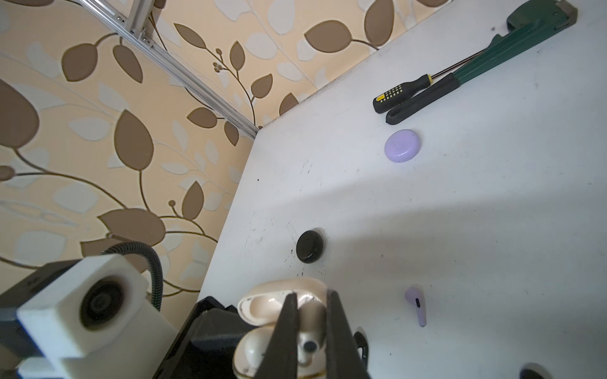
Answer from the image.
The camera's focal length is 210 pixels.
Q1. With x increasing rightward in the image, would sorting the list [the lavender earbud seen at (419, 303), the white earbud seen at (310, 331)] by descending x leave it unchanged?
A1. yes

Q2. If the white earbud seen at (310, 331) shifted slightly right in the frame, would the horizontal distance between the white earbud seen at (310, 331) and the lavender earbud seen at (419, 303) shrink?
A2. yes

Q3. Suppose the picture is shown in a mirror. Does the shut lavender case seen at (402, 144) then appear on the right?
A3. no

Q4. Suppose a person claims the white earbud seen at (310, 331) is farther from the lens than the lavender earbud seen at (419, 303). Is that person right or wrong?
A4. wrong

